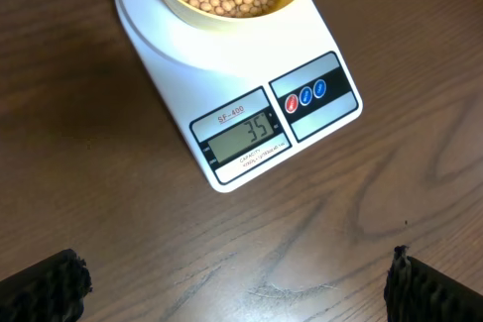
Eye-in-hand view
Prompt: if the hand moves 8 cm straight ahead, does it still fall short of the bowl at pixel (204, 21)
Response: Yes

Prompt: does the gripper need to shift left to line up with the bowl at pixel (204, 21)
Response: Yes

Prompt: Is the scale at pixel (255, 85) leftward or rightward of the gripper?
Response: Right

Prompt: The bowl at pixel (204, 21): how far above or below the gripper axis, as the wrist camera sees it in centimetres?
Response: 6.2 cm up

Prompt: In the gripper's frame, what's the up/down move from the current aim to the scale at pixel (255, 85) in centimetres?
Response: 1.3 cm up

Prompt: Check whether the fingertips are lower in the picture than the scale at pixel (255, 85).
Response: Yes

